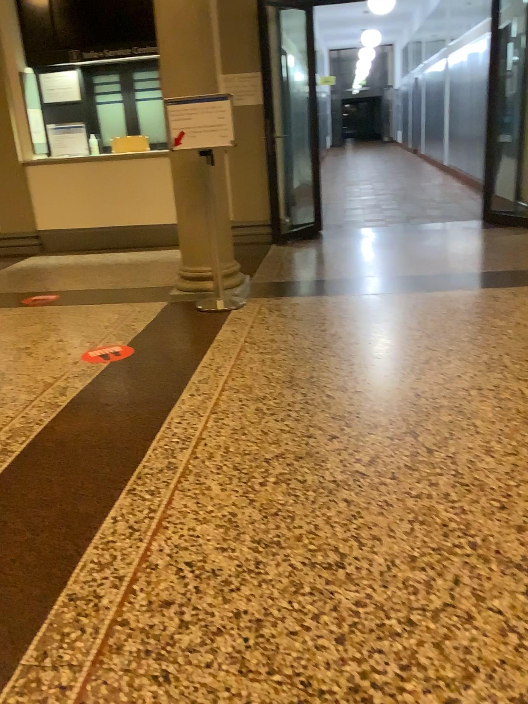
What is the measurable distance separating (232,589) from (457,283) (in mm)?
3345

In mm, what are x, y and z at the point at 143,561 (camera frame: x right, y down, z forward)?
(-348, 604, 1882)

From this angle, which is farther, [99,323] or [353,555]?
[99,323]

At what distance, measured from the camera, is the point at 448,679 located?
4.65ft

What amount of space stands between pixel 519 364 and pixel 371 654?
1.98 m

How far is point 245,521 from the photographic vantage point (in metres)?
2.04

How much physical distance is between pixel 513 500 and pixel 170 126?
324 cm

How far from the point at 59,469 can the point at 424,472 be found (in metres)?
1.33

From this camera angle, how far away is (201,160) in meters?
4.41

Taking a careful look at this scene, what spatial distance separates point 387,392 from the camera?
2.93m

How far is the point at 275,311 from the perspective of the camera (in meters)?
4.26

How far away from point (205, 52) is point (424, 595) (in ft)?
12.7

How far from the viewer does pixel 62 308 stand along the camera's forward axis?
4.74 meters

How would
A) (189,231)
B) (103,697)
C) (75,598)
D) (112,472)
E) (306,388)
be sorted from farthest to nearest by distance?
(189,231), (306,388), (112,472), (75,598), (103,697)

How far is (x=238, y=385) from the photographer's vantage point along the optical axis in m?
3.12

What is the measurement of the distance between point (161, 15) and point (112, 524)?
3.49 m

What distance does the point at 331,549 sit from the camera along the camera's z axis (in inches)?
74.2

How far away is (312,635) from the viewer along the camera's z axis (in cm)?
157

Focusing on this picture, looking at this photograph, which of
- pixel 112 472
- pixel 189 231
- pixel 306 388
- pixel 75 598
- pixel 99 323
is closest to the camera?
pixel 75 598

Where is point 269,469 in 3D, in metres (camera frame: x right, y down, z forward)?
(0.02, 0.42, 2.35)

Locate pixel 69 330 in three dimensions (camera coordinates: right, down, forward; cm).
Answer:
(-126, -14, 422)

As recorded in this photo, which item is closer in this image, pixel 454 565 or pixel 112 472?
pixel 454 565

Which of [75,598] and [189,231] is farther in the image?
[189,231]
